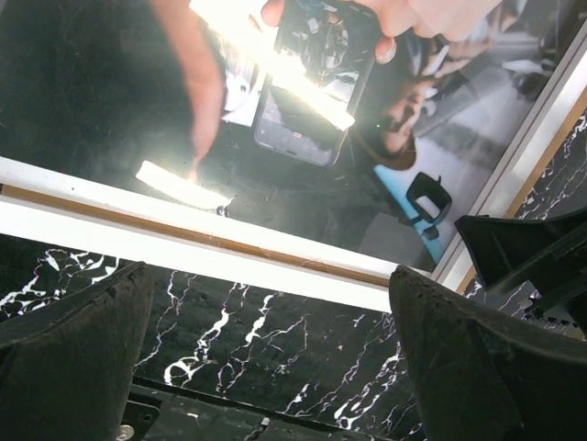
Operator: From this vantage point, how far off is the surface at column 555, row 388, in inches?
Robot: Around 2.5 in.
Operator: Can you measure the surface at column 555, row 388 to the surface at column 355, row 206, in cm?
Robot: 26.3 cm or so.
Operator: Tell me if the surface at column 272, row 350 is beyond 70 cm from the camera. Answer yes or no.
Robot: no
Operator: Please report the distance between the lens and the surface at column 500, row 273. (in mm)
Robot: Around 307 mm.
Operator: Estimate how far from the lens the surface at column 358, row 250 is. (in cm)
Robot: Somewhere near 34.4 cm.
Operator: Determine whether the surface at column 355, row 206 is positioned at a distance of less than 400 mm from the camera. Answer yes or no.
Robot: yes
